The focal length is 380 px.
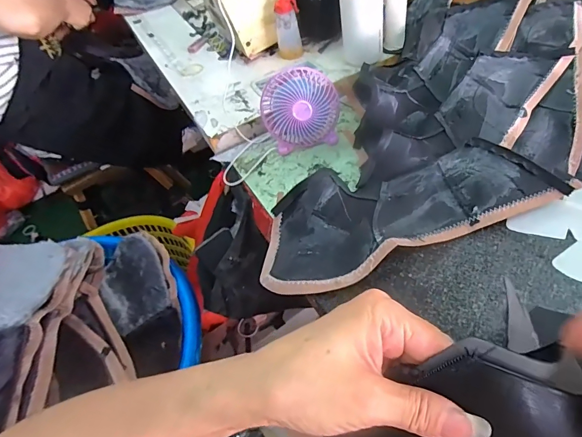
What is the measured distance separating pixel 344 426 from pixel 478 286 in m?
0.32

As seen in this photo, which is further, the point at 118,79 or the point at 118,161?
the point at 118,161

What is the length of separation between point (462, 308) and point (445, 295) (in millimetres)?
24

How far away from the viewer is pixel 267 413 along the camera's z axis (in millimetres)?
186

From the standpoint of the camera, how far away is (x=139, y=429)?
221mm

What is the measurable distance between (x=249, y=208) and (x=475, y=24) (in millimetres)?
504

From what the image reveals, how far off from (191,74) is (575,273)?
817 millimetres

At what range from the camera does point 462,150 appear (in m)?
0.51

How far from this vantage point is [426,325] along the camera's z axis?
0.19 meters

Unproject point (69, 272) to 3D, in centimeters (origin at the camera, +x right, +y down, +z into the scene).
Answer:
(-32.2, 7.8, 62.8)

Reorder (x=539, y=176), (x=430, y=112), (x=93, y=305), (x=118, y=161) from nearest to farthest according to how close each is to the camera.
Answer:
(x=539, y=176), (x=430, y=112), (x=93, y=305), (x=118, y=161)

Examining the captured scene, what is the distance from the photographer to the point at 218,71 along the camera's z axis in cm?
83.9

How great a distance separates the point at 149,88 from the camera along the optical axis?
3.707 feet

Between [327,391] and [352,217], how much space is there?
353 millimetres

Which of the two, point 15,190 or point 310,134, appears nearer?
point 310,134

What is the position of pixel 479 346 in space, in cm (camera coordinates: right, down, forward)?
(9.1, 6.1, 17.2)

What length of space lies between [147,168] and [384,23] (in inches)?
35.26

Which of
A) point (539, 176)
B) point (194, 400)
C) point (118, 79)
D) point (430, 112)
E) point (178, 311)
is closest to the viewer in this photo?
point (194, 400)

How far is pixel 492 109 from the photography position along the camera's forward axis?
1.662ft

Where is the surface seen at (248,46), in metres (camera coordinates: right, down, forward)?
(-0.085, -0.376, 0.827)

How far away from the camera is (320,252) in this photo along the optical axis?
504mm

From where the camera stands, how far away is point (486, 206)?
46.2 centimetres

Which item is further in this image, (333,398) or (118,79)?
(118,79)
